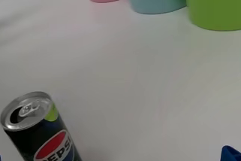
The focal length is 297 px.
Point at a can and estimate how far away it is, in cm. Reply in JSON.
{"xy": [43, 142], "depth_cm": 27.1}
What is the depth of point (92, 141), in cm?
36.2
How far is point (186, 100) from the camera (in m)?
0.379
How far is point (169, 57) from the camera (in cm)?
46.8
